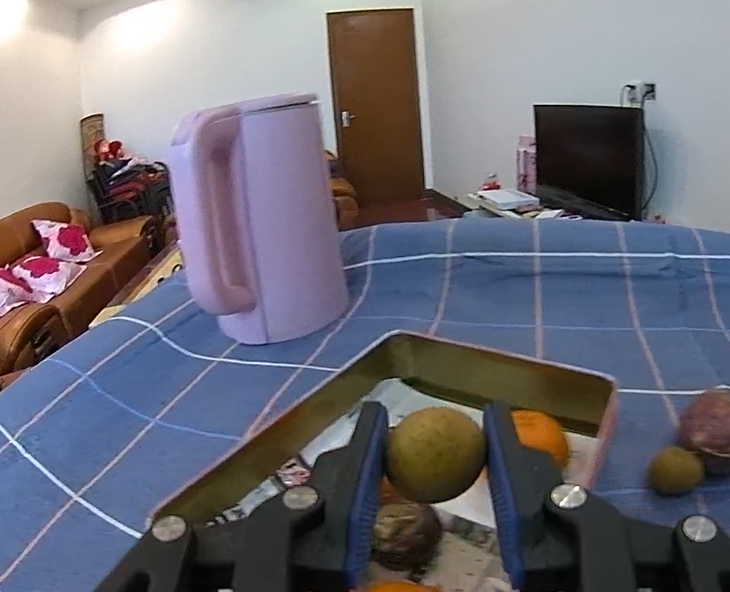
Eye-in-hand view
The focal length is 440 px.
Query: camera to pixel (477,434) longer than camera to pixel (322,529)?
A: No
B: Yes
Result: B
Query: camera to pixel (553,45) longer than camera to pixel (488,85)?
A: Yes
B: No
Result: B
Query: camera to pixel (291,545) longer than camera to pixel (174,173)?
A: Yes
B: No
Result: B
